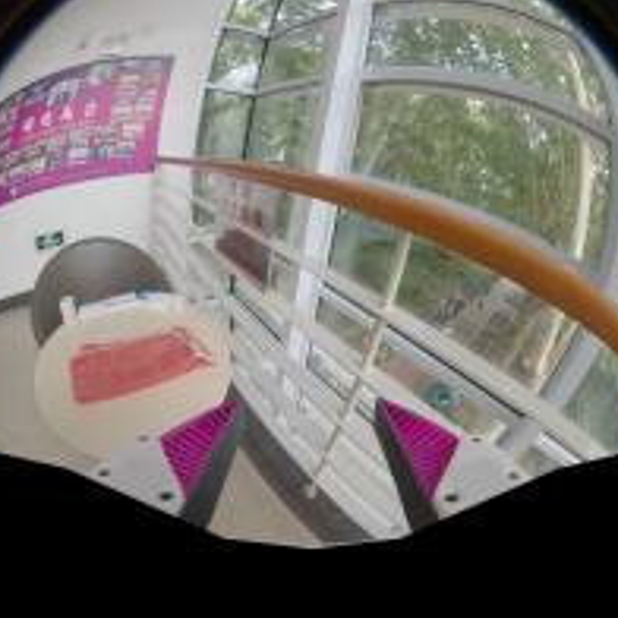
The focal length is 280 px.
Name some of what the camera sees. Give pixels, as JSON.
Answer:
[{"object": "round table", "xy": [55, 389]}]

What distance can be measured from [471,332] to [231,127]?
9.117ft

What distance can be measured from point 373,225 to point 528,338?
119.2 centimetres

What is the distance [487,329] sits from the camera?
1.213m

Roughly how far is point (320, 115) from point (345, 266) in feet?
3.578

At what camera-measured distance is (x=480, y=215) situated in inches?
44.31

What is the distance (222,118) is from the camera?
2.177m

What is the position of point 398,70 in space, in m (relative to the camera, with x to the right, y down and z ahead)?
(0.524, -1.387, 1.078)

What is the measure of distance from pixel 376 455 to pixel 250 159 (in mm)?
2853

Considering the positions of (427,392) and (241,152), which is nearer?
(427,392)

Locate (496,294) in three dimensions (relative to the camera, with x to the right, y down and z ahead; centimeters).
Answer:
(93.2, -6.2, 114.2)

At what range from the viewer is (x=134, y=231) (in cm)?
214.4

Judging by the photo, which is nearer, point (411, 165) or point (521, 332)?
point (521, 332)

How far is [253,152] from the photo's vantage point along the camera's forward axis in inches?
97.47

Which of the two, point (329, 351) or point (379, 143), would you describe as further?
point (379, 143)

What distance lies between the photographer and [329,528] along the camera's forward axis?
80.7 cm

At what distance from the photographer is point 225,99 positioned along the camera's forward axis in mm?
2061

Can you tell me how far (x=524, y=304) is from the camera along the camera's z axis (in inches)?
40.64
